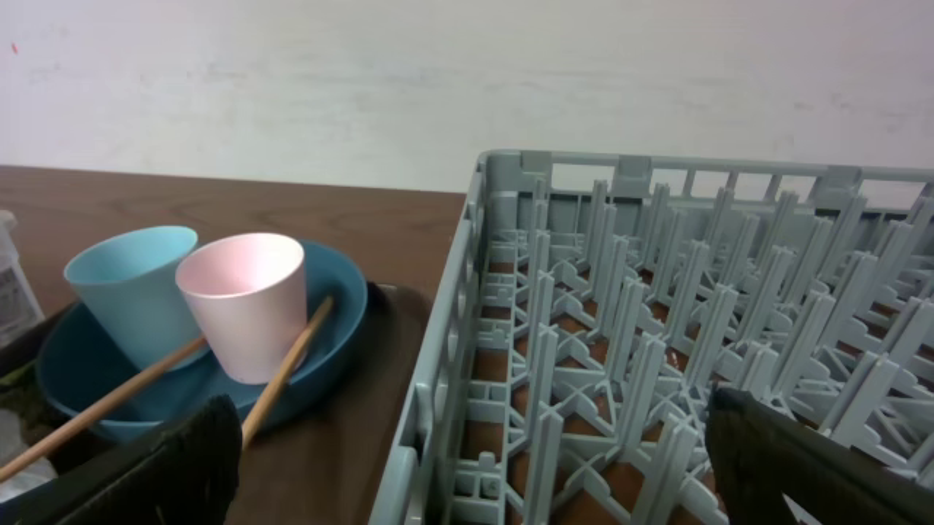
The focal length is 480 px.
fingertips to the cup at x=241, y=276 along approach axis: 21.6cm.
the cup at x=241, y=276 left/right from fingers: Left: 15.3cm.
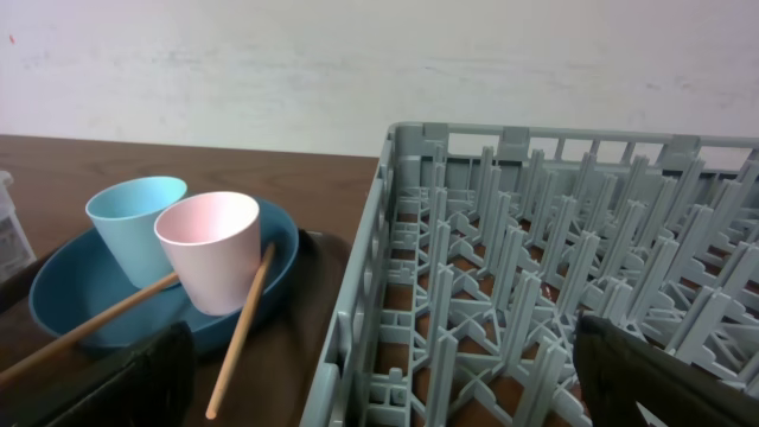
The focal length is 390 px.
fingertips to the cup at x=209, y=225 along approach axis: 22.0cm.
the cup at x=209, y=225 left/right from fingers: Left: 14.4cm.
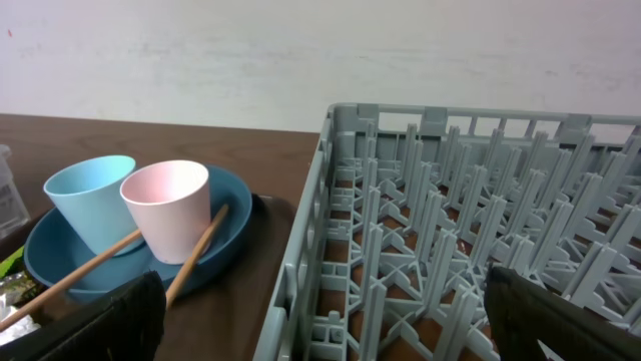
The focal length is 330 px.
fingertips to the cup at x=165, y=190 along approach axis: 21.6cm.
the cup at x=165, y=190 left/right from fingers: Left: 15.3cm.
